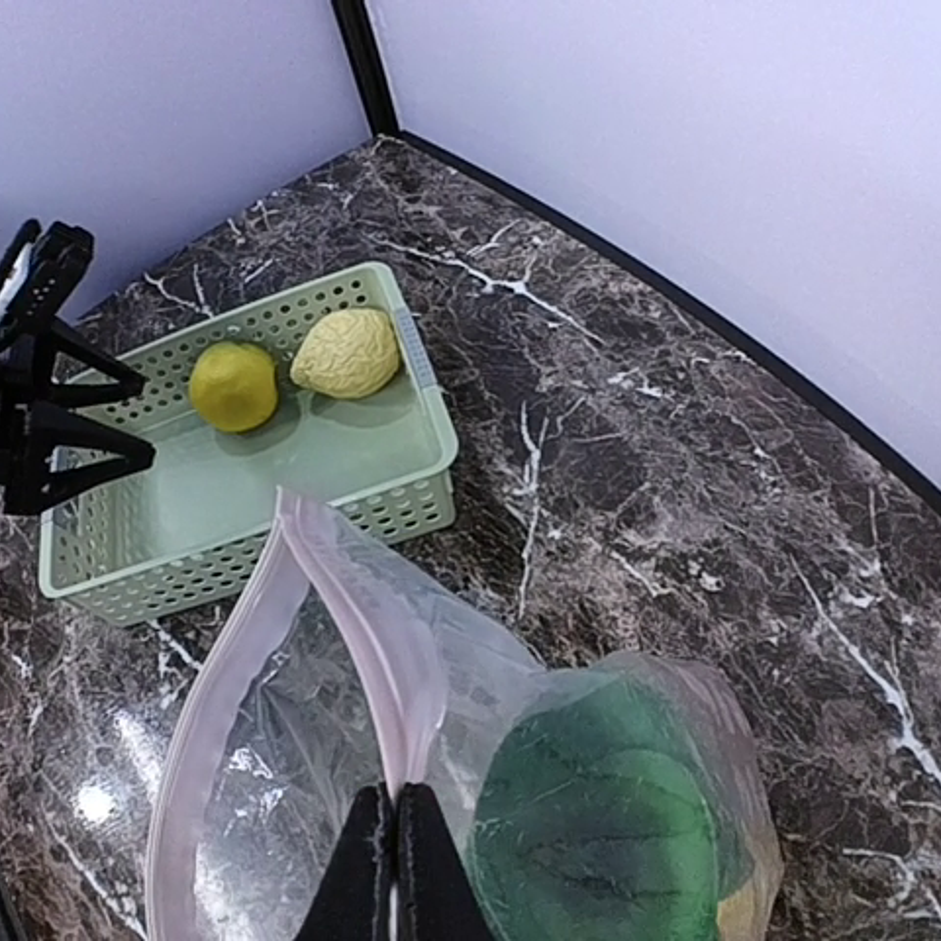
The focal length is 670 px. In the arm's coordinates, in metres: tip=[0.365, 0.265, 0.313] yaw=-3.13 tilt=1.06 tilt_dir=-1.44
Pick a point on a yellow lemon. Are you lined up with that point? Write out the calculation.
Yellow lemon: at (236, 373)
Where the gripper would land if lowered straight down: (505, 855)
Gap right in the image ≈ -0.173 m
Gap up in the image ≈ 0.333 m
Image right, in the arm's axes = (cos(yaw), sin(yaw)) = (cos(-3.13), sin(-3.13)) = (-1.000, -0.012)
Image up, in the arm's axes = (-sin(yaw), cos(yaw)) = (0.012, -1.000)
Move = gap right × image right + gap up × image up = -0.173 × (-1.000, -0.012) + 0.333 × (0.012, -1.000) = (0.177, -0.331) m
New position = tip + move = (0.365, 0.265) + (0.177, -0.331) = (0.542, -0.066) m
Length of the move = √(0.177² + (-0.331)²) = 0.375 m
Lined up (within 0.02 m)? 0.375 ≥ 0.02, so no
